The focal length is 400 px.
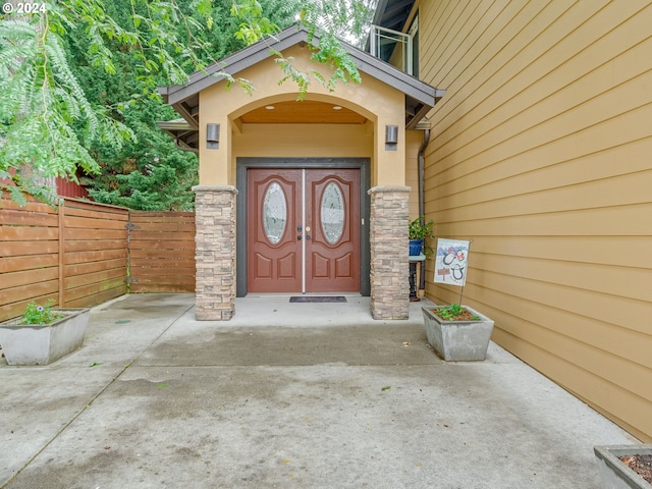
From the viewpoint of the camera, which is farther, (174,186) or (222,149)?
(174,186)

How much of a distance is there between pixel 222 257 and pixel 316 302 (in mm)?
1755

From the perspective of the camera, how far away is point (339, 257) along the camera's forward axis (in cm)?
646

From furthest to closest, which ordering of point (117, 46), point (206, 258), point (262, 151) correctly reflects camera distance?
point (117, 46) > point (262, 151) > point (206, 258)

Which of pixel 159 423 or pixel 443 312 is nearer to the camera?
pixel 159 423

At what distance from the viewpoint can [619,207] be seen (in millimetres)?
2240

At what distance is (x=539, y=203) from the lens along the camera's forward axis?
304 centimetres

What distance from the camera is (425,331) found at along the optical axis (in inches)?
157

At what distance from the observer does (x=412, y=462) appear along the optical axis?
1878mm

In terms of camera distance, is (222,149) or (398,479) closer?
(398,479)

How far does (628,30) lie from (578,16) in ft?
1.74

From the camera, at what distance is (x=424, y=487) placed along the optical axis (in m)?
1.70

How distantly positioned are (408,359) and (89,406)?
232cm

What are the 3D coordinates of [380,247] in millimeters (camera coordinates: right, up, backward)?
(636, -30, -4645)

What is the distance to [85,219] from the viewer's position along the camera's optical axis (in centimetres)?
535

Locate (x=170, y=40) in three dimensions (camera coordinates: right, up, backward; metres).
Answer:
(-1.30, 1.70, -3.32)

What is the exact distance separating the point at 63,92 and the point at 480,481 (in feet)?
8.88

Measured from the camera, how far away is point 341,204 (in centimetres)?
646

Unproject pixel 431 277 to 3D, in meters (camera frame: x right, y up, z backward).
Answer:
(1.56, -0.49, -5.88)

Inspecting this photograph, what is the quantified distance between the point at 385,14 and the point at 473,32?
130 inches

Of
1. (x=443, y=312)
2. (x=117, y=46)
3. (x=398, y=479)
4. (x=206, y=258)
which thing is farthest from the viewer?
(x=117, y=46)

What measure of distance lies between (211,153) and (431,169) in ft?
10.3

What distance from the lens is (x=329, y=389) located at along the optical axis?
2.72m
